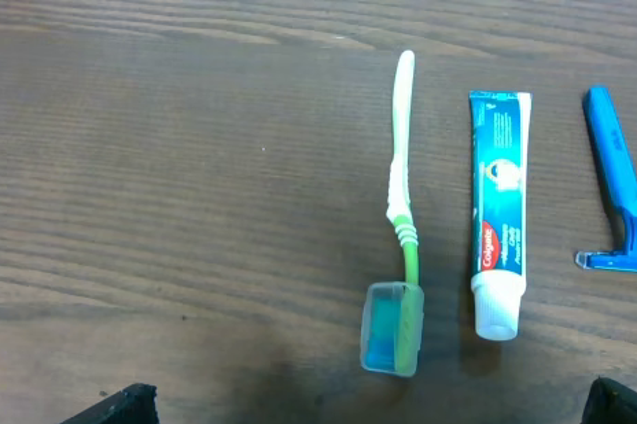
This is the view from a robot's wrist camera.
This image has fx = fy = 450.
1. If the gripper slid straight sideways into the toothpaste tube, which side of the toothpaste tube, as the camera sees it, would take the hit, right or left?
Left
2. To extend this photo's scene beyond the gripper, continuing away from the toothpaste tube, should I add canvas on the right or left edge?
Left
